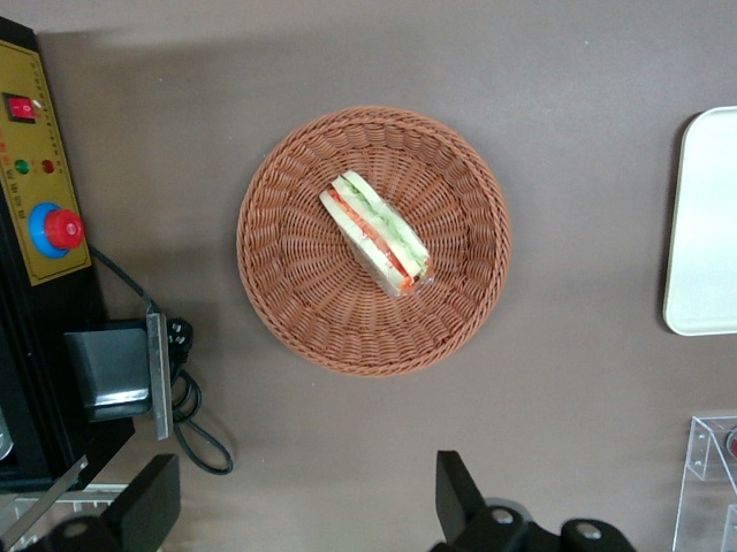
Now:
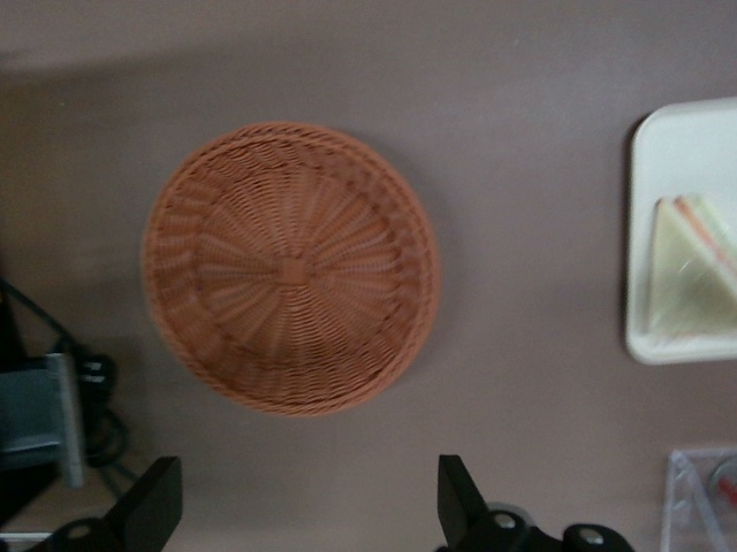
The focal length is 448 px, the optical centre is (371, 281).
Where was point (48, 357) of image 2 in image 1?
[149, 316]
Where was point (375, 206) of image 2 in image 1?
[450, 187]
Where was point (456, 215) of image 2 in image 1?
[520, 198]
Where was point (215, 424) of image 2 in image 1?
[284, 386]
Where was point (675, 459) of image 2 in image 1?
[694, 424]
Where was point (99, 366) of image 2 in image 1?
[179, 328]
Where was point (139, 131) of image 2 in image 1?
[232, 108]
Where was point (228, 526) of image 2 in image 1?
[289, 480]
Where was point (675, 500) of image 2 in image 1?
[692, 460]
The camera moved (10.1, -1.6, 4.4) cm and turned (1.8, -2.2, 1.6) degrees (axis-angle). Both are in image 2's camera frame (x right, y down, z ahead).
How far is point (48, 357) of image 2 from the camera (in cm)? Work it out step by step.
In image 1: (149, 316)
Lens distortion: small
Without the rotation = (149, 316) rotated by (-1.8, 2.2, -1.6) degrees = (171, 335)
Shift in x = 171 - 48 = 123 px
Pixels from centre = 171 - 371 = -200 px
Depth = (focal length * move right - pixels from centre * move ahead) / shift = (448 * 10.1 - (-200) * 4.4) / 123 = (4524.8 - (-880)) / 123 = 5404.8 / 123 = 43.9 cm
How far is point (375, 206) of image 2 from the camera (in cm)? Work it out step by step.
In image 1: (450, 187)
Lens distortion: small
Without the rotation = (450, 187) rotated by (-1.8, 2.2, -1.6) degrees = (465, 199)
Shift in x = 465 - 375 = 90 px
Pixels from centre = 465 - 371 = 94 px
Depth = (focal length * move right - pixels from centre * move ahead) / shift = (448 * 10.1 - 94 * 4.4) / 90 = (4524.8 - 413.6) / 90 = 4111.2 / 90 = 45.7 cm
